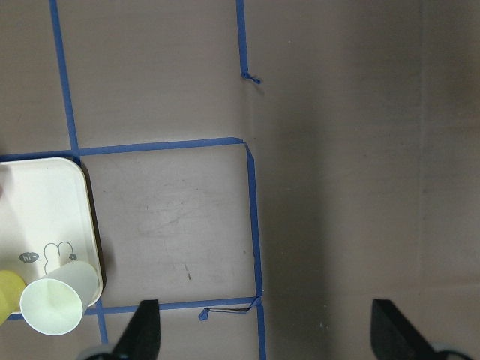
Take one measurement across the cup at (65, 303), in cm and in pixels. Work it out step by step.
Physical span ≈ 7.5 cm
Edge pixels: (48, 273), (77, 325)
Apparent span = √((77 - 48)² + (325 - 273)²) = 60 px
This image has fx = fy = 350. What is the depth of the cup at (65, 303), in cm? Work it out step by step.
Distance = focal length × physical span / apparent span = 350 × 7.5 / 60 = 43.8 cm
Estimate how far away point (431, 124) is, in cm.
47.8
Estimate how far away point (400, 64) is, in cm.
46.4
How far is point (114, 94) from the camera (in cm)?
46.6
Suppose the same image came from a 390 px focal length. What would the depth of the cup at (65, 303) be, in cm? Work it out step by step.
Distance = focal length × physical span / apparent span = 390 × 7.5 / 60 = 48.8 cm
